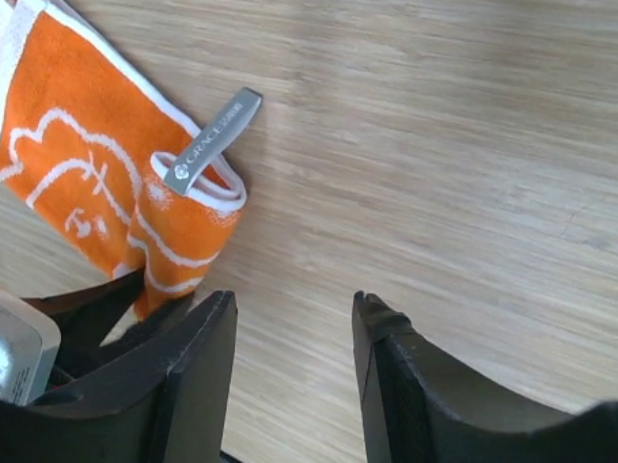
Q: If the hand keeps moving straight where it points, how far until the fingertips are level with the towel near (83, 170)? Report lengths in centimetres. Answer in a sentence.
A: The remaining forward travel before the fingers are even with the towel near (83, 170) is 15.8 centimetres.
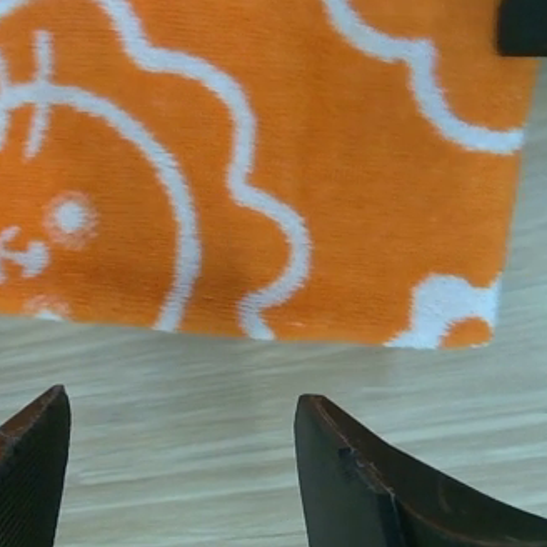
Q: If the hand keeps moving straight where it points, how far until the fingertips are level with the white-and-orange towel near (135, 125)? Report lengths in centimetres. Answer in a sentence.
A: The remaining forward travel before the fingers are even with the white-and-orange towel near (135, 125) is 8.5 centimetres.
